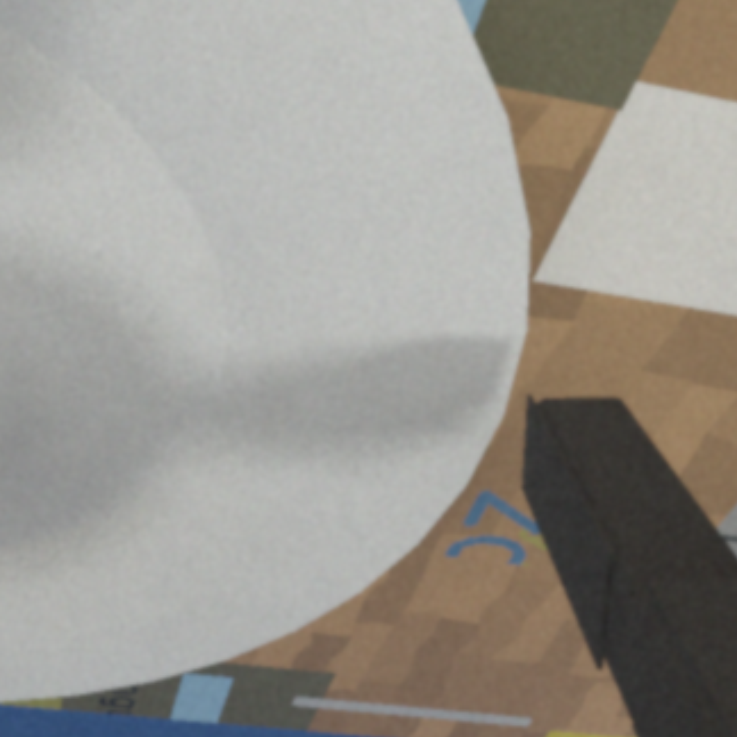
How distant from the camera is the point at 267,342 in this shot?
0.18 meters

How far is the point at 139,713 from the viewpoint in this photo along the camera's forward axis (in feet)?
0.97

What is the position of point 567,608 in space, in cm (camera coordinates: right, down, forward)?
(5.3, 6.4, 26.6)

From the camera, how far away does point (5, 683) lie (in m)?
0.25

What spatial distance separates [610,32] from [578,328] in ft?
0.21

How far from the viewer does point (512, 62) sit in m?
0.15

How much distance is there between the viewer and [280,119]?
14.0 centimetres

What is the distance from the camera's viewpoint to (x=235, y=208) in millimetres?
156

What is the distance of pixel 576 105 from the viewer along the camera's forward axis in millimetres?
155

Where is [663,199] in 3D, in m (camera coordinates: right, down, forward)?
(0.052, -0.031, 0.170)

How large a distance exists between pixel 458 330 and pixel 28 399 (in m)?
0.09

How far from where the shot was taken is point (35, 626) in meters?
0.24
